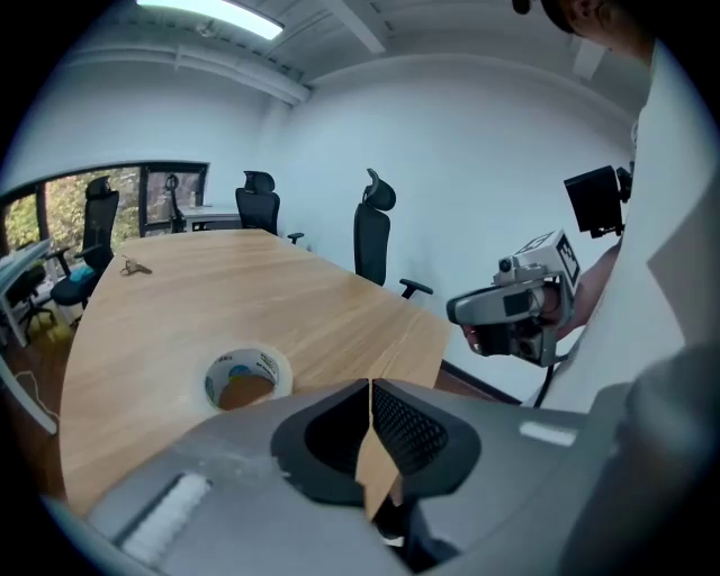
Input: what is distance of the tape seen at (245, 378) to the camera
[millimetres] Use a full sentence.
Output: From the viewpoint of this photo, the tape seen at (245, 378) is 189 mm away.
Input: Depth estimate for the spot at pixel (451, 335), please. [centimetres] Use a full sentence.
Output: In camera coordinates, the spot at pixel (451, 335) has a depth of 124.0 cm.
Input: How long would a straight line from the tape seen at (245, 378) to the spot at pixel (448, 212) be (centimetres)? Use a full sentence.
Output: In the real scene, the tape seen at (245, 378) and the spot at pixel (448, 212) are separated by 132.4 cm, point to point.
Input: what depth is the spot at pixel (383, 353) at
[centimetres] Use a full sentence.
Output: The distance between the lens and the spot at pixel (383, 353) is 31.2 cm.
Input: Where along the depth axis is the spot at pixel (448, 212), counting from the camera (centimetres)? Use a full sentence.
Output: The spot at pixel (448, 212) appears at a camera distance of 104.4 cm.
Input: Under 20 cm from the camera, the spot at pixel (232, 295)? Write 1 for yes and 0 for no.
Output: 0
